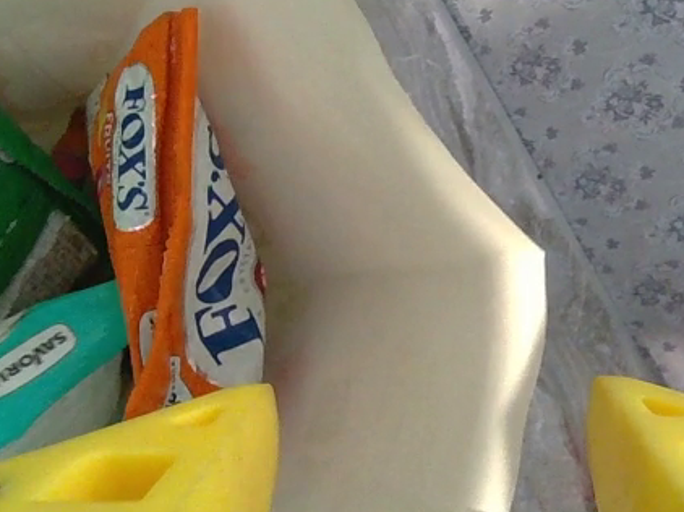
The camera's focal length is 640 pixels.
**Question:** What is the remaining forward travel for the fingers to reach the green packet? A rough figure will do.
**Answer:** about 0.10 m

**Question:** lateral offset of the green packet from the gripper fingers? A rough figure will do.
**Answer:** 0.13 m left

